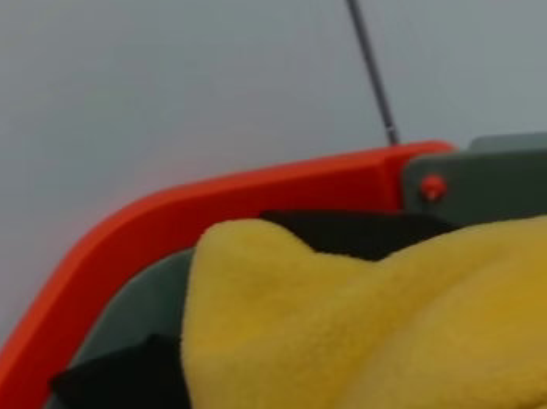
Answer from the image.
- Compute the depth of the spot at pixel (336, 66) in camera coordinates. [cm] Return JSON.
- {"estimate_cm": 40.6}
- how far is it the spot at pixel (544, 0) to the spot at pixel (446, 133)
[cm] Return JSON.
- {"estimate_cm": 7.5}
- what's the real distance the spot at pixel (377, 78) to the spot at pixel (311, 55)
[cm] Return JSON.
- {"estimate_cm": 3.8}
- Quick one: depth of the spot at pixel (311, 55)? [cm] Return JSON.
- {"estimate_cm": 39.7}
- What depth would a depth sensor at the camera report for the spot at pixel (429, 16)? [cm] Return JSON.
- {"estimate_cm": 42.7}
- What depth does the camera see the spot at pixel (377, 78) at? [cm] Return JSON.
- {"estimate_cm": 42.1}
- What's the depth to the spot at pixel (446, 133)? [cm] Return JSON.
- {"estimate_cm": 44.2}
